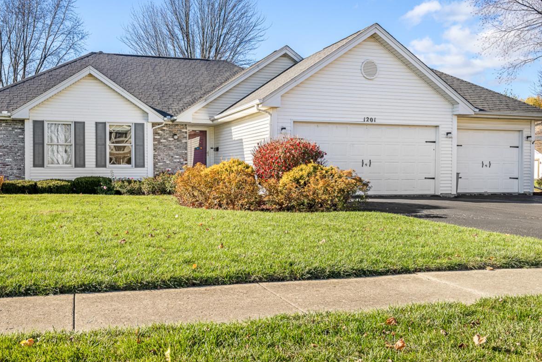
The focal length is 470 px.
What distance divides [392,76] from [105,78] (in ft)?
33.8

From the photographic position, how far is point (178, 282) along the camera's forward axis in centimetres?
492

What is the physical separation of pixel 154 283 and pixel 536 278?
14.3ft

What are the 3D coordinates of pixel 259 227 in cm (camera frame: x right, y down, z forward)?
(-21, 79, 809)

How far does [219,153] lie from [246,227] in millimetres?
11559

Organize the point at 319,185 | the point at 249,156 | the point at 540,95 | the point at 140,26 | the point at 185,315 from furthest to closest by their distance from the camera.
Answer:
the point at 140,26, the point at 540,95, the point at 249,156, the point at 319,185, the point at 185,315

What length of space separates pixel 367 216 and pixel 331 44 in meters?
9.63

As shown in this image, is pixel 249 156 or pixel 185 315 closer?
pixel 185 315

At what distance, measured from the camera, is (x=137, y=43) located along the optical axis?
34629 mm

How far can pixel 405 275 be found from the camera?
18.5 ft

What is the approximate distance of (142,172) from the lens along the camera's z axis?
17.7 metres

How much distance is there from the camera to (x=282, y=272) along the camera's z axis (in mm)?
5380

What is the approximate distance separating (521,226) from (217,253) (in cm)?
676

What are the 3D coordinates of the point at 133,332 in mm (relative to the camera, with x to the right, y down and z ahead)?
(-1041, 1144, 3495)

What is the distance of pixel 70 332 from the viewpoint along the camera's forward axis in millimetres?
3462

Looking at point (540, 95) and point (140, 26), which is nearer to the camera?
point (540, 95)

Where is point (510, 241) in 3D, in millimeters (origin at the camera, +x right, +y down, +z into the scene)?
(3704, 939, 7570)

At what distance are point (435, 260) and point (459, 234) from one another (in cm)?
215

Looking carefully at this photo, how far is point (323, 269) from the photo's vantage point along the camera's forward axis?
18.2 ft

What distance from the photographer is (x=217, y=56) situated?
3329 centimetres

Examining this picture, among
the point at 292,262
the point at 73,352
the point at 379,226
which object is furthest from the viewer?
the point at 379,226

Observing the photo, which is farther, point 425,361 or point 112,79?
point 112,79

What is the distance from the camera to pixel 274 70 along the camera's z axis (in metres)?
19.1
